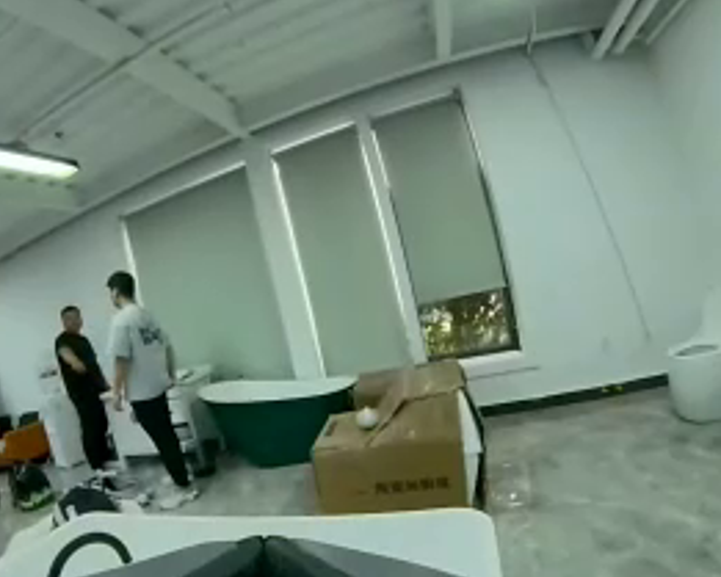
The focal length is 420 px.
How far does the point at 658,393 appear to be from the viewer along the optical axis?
2.692m

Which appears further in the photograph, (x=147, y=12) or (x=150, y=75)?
(x=150, y=75)

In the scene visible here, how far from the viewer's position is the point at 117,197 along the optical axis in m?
3.686

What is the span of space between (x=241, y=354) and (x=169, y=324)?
830mm

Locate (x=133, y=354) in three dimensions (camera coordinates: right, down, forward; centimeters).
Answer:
(-138.2, 39.1, 228.7)

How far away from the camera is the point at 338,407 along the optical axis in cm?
272.6

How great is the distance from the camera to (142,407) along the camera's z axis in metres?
2.341

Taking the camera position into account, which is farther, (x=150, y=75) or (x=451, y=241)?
(x=451, y=241)

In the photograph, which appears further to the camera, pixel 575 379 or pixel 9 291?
pixel 9 291

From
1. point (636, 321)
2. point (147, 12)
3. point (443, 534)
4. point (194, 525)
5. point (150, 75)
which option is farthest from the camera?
point (636, 321)

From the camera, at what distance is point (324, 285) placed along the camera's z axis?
3.403m

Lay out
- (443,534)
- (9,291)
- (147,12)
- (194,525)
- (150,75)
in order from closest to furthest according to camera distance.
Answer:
1. (443,534)
2. (194,525)
3. (147,12)
4. (150,75)
5. (9,291)

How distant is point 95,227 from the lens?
12.255 feet

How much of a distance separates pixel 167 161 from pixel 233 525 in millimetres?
3115

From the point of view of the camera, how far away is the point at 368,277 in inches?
130.68

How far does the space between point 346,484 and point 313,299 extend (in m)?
1.819

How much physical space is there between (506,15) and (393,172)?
1.403m

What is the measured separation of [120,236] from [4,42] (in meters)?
2.418

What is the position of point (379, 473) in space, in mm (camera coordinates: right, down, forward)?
(110, 840, 1812)

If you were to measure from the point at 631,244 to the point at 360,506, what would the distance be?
2569 millimetres

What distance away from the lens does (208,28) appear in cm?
214.0

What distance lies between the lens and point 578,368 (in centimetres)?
295.0

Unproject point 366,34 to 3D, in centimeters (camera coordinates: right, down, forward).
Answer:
(9.0, -171.9, 268.5)
